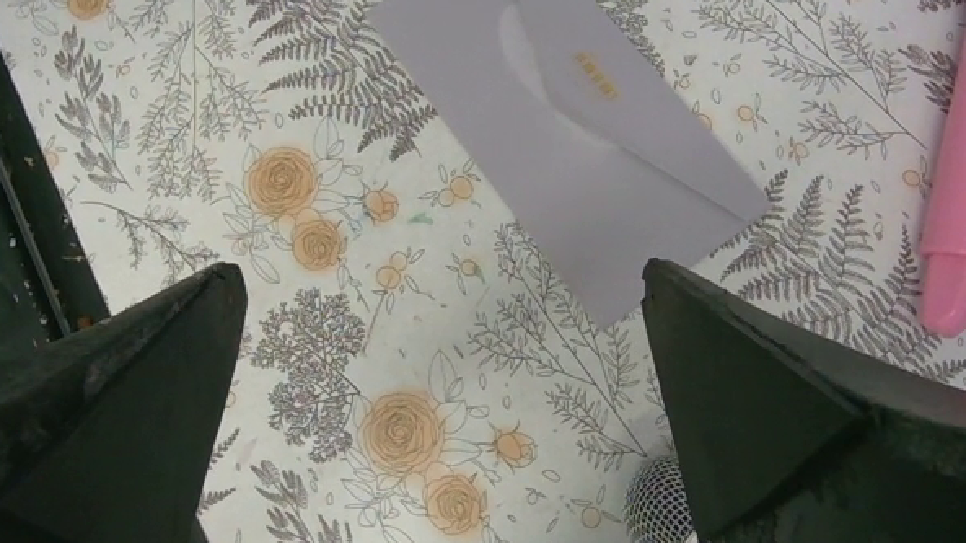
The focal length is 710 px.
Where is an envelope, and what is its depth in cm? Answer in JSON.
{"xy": [627, 191], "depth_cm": 36.8}
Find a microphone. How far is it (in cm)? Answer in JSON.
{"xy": [665, 540], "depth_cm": 28.5}
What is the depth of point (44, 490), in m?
0.077
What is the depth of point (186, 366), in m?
0.116
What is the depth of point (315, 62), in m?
0.402
